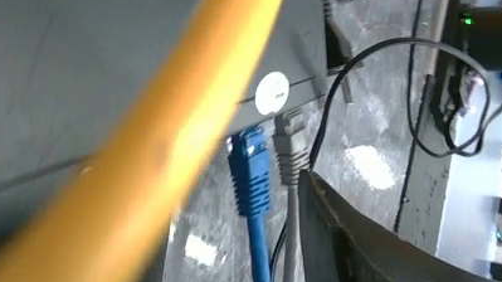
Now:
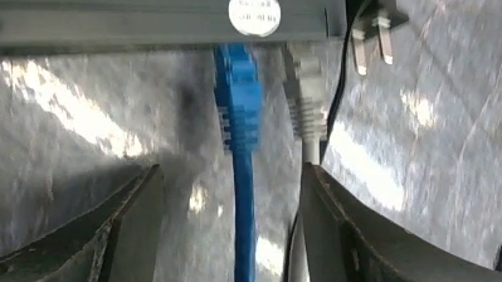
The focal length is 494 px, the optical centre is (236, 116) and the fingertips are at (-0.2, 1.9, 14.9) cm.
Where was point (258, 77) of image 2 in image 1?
[266, 145]
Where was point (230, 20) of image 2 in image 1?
[256, 105]
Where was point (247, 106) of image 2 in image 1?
[260, 174]
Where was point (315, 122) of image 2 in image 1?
[299, 169]
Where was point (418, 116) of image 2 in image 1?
[348, 131]
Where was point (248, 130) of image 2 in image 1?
[261, 195]
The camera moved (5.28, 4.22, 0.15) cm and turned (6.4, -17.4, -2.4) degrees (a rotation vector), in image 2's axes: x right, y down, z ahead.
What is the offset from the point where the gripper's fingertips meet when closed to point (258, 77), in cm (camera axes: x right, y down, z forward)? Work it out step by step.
Match in image 1: (266, 145)
Lens distortion: small
Corrected for the turn = (266, 145) rotated by (-6.4, 17.4, 2.4) degrees = (423, 210)
Shift in x = 423 − 258 = 165 px
Pixels from centre = 423 − 236 = 187 px
Depth = (focal length × move right − pixels from centre × move ahead) ÷ shift = (494 × 5.28 − 187 × 0.15) ÷ 165 = (2608.32 − 28.05) ÷ 165 = 2580.27 ÷ 165 = 15.6 cm
Right of the camera = (x − centre x) × depth ÷ focal length = (258 − 236) × 15.6 ÷ 494 = 0.7 cm
Down from the camera = (y − centre y) × depth ÷ focal length = (77 − 116) × 15.6 ÷ 494 = -1.2 cm
From the fingertips = (right, down, depth) − fingertips = (0.7, -1.2, 15.6) − (-0.2, 1.9, 14.9) = (0.9, -3.1, 0.7) cm
Would the fingertips close on that exact spot? no
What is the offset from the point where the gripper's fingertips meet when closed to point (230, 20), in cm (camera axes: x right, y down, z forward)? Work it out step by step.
Match in image 1: (256, 105)
Lens distortion: small
Corrected for the turn = (256, 105) rotated by (-6.4, 17.4, 2.4) degrees = (413, 166)
Shift in x = 413 − 230 = 183 px
Pixels from centre = 413 − 236 = 177 px
Depth = (focal length × move right − pixels from centre × move ahead) ÷ shift = (494 × 5.28 − 177 × 0.15) ÷ 183 = (2608.32 − 26.55) ÷ 183 = 2581.77 ÷ 183 = 14.1 cm
Right of the camera = (x − centre x) × depth ÷ focal length = (230 − 236) × 14.1 ÷ 494 = -0.2 cm
Down from the camera = (y − centre y) × depth ÷ focal length = (20 − 116) × 14.1 ÷ 494 = -2.7 cm
From the fingertips = (right, down, depth) − fingertips = (-0.2, -2.7, 14.1) − (-0.2, 1.9, 14.9) = (0.0, -4.6, -0.8) cm
Would the fingertips close on that exact spot? no
